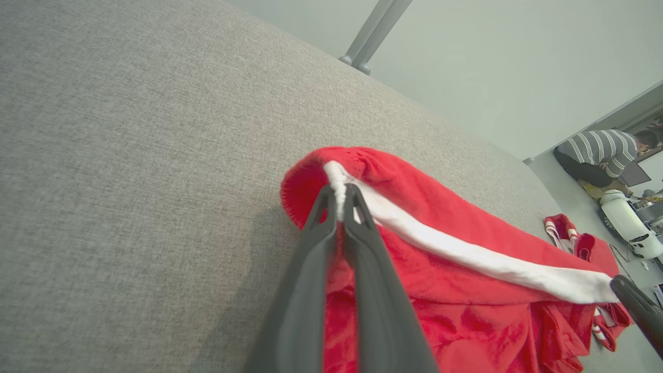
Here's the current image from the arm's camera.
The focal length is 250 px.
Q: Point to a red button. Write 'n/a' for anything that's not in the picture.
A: n/a
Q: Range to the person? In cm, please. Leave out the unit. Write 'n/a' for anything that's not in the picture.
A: 213
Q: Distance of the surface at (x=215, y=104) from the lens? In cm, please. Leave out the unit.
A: 18
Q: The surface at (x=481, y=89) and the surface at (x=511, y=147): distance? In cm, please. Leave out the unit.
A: 40
